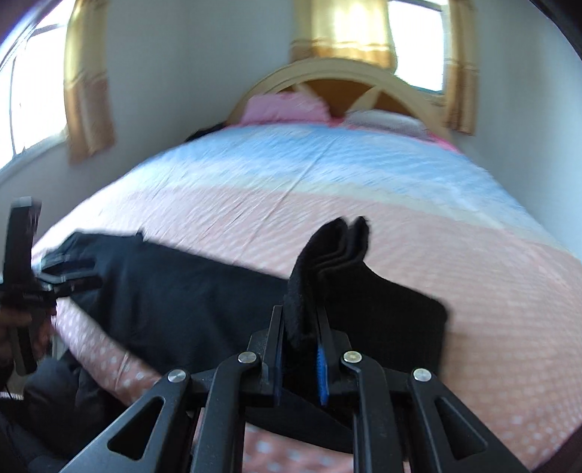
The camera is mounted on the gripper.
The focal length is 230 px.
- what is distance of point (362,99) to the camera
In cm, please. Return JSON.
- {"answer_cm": 150.5}
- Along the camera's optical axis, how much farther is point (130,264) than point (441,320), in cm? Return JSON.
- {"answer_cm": 10.3}
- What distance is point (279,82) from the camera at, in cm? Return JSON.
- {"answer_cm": 160.0}
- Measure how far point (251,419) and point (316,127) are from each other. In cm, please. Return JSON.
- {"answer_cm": 133.0}
